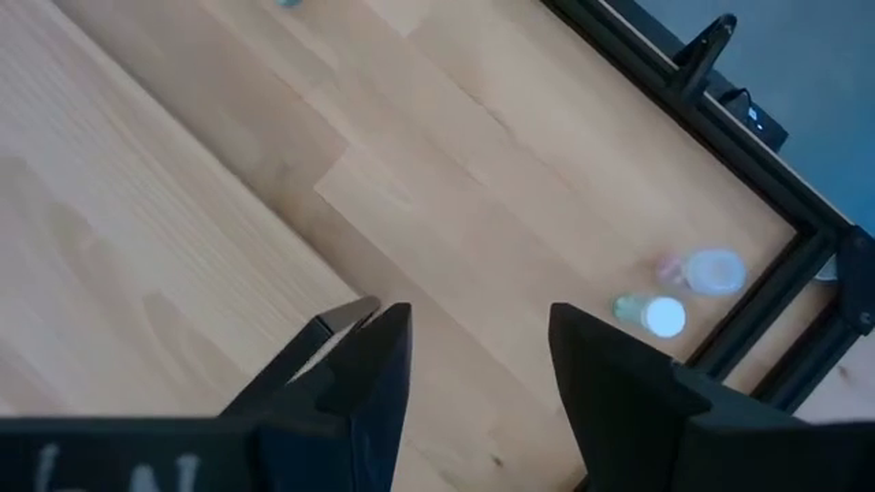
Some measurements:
Is the white cap at column 663, row 315 inside 6.2 in of the manipulator's finger tips? Return a boolean. Answer: false
Looking at the image, how far left or right of the fingertips is the black frame rail, in inches? Answer: right 6.7 in
After going 20 in forward, am I still short of the black frame rail? Return a boolean. Answer: false
